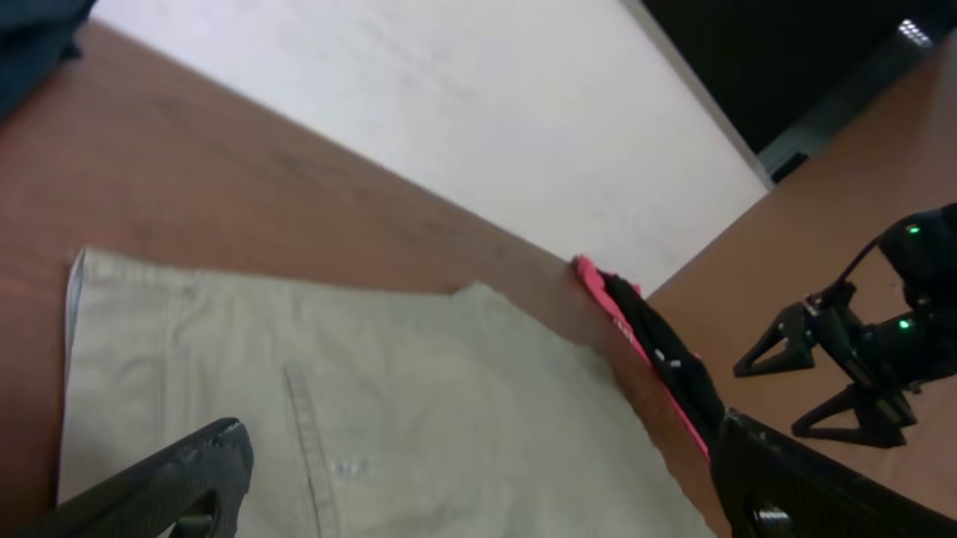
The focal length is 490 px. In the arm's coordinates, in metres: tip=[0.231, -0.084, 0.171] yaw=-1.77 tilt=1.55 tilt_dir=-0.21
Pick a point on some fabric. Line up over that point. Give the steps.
Fabric: pixel (443, 425)
Going straight down, the gripper lands: below the image
Gap right in the image ≈ 0.113 m
Gap up in the image ≈ 0.210 m
Image right, in the arm's axes = (cos(yaw), sin(yaw)) = (cos(-1.77), sin(-1.77)) = (-0.198, -0.980)
Image up, in the arm's axes = (-sin(yaw), cos(yaw)) = (0.980, -0.198)
Move = gap right × image right + gap up × image up = 0.113 × (-0.198, -0.980) + 0.210 × (0.980, -0.198) = (0.183, -0.152) m
Target = tip + move = (0.231, -0.084) + (0.183, -0.152) = (0.414, -0.236) m
Distance to move = √(0.183² + (-0.152)²) = 0.238 m
Lined up before the move (within 0.02 m)? 0.238 ≥ 0.02, so no
